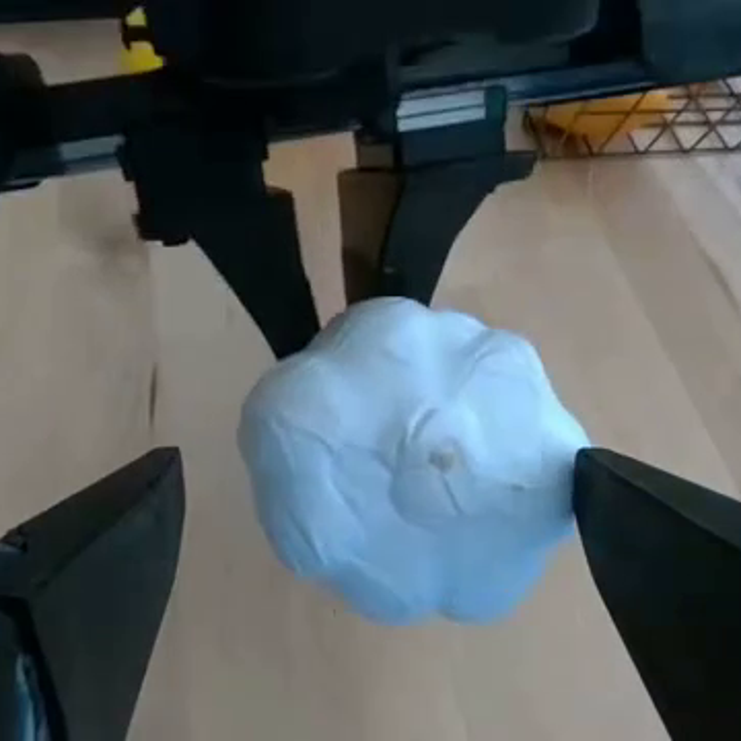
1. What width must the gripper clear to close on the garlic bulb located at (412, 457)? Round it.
5 cm
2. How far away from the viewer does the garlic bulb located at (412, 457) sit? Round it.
11 cm
